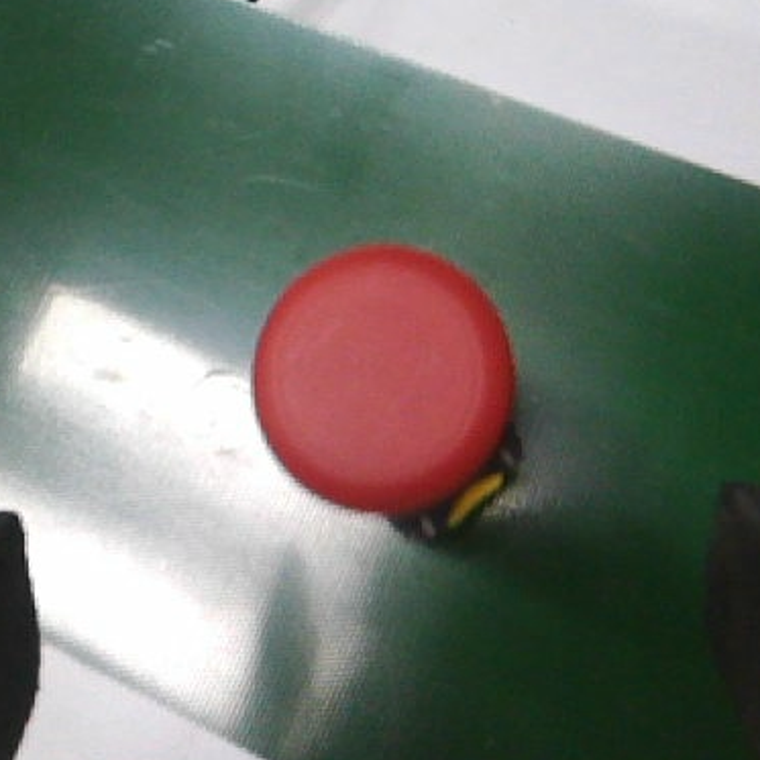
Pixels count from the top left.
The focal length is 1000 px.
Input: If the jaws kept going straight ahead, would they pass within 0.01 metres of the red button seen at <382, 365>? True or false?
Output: false
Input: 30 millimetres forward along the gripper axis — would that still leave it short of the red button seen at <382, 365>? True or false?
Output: false
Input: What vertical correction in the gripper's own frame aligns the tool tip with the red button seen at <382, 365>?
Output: up: 0.021 metres
